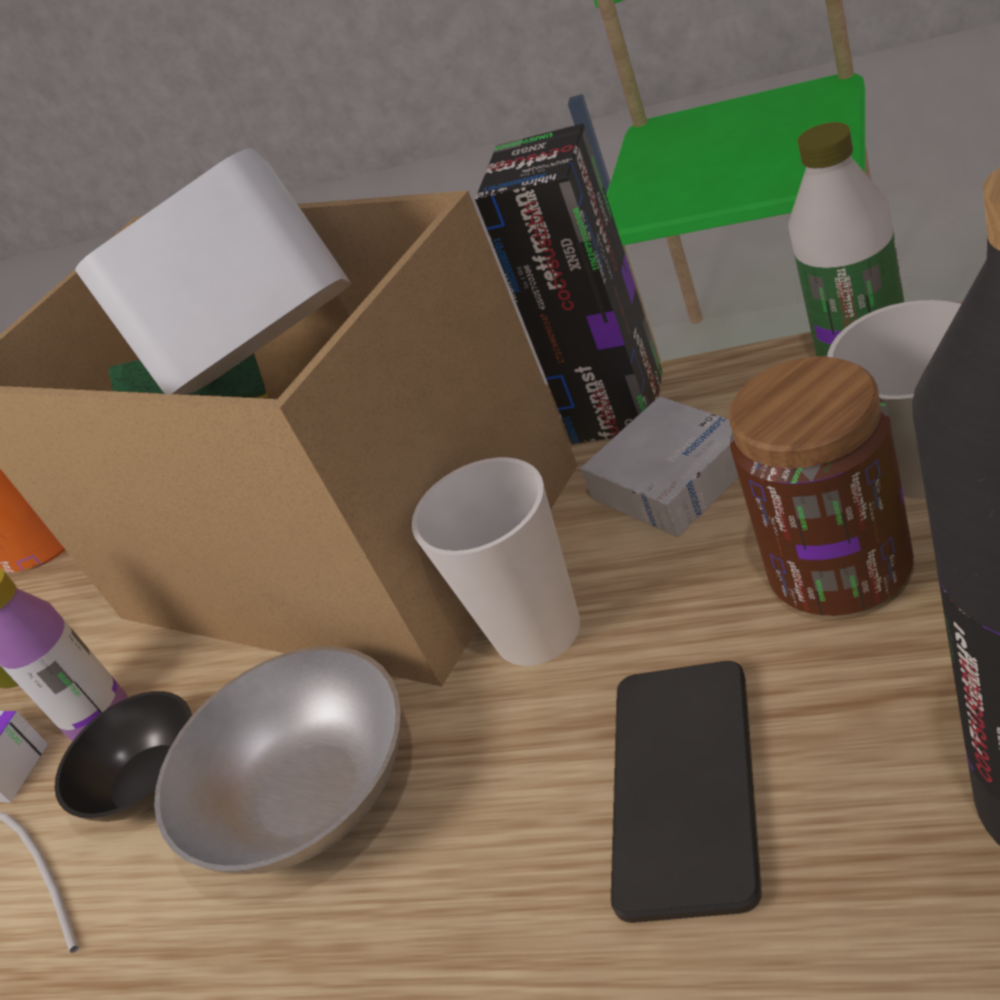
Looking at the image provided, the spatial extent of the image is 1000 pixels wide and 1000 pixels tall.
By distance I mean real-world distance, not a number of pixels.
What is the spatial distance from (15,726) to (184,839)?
7.73 inches

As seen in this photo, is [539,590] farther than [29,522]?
No

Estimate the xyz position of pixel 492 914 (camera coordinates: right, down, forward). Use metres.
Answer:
(-0.004, 0.206, 0.585)

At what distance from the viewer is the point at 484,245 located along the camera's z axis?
0.71 m

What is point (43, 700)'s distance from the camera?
761mm

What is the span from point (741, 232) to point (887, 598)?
7.266ft

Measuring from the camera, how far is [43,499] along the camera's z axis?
791 mm

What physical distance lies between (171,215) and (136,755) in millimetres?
342

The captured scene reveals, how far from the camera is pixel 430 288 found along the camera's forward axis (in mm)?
672

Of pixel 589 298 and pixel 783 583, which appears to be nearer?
pixel 783 583

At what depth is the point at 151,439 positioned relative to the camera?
0.66 metres

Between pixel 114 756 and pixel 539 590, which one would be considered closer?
pixel 539 590

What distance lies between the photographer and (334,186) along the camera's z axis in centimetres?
378.7

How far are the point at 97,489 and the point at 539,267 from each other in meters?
0.31

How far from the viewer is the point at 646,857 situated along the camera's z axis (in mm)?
570

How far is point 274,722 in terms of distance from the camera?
72.0 cm

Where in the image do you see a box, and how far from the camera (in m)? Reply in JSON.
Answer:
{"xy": [664, 466], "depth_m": 0.748}

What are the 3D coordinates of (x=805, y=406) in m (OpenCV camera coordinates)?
(0.154, -0.047, 0.593)

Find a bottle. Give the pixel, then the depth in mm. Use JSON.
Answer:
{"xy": [841, 237], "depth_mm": 698}
